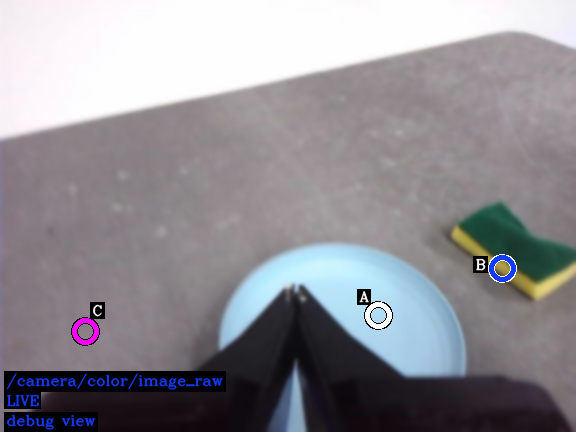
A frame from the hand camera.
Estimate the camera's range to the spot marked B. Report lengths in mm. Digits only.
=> 414
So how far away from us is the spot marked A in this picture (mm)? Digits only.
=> 378
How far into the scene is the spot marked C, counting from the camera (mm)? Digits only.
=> 372
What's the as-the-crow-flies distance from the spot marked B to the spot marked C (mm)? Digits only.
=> 405
